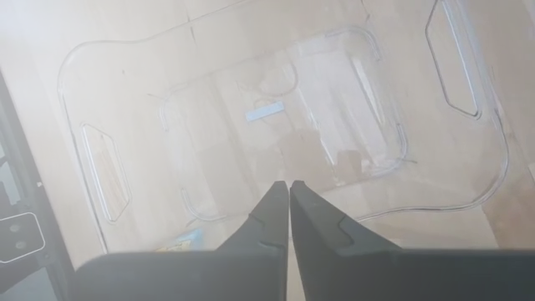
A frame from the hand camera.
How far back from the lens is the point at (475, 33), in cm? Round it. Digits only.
24

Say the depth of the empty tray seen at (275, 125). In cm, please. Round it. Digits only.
27

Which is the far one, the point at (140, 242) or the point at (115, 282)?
point at (140, 242)

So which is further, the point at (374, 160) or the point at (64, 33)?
point at (64, 33)

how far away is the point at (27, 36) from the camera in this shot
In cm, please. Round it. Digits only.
31

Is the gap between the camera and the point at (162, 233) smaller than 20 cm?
No

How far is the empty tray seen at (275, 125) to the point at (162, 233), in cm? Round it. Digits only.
17

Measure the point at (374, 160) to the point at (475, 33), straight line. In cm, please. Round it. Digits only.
15

